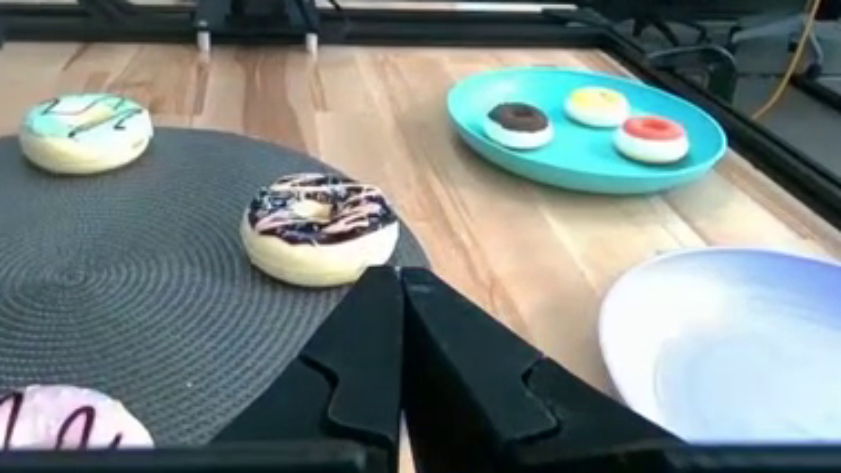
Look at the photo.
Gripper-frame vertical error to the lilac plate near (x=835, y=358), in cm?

14.8 down

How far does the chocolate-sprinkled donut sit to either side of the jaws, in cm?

1.9 left

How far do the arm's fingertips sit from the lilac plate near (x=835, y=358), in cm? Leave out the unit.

33.4

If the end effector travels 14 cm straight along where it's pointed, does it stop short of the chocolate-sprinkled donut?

Yes.

